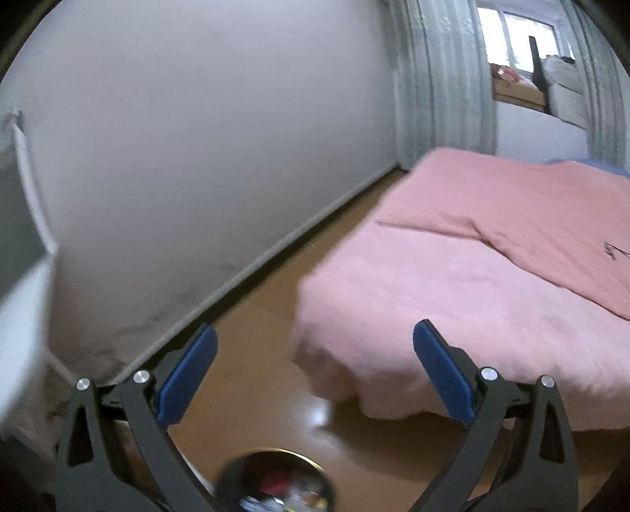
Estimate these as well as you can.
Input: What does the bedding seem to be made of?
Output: It seems to be made of soft fabric.
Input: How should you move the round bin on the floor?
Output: Grip its rim and keep it upright.
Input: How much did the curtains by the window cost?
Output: I can't tell the curtains' price from a photo.
Input: Next, the distance between the pink cover at x=492, y=256 and the white wall at x=197, y=138. [mm]
Output: 964 mm.
